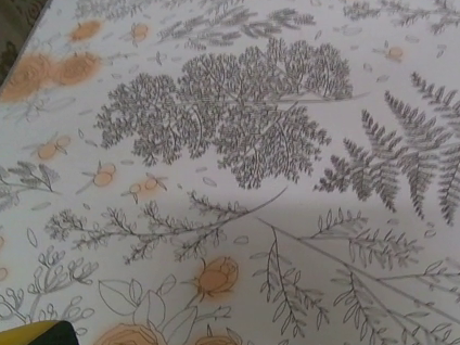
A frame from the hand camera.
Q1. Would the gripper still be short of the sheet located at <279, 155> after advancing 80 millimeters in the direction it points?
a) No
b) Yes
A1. b)

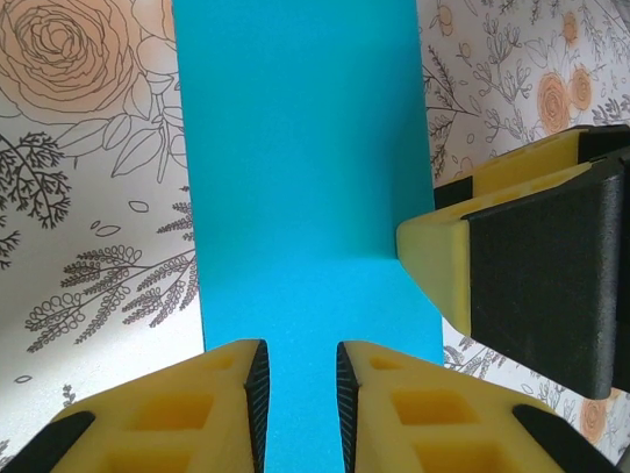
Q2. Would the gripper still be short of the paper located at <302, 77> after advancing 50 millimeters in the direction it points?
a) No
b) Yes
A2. b)

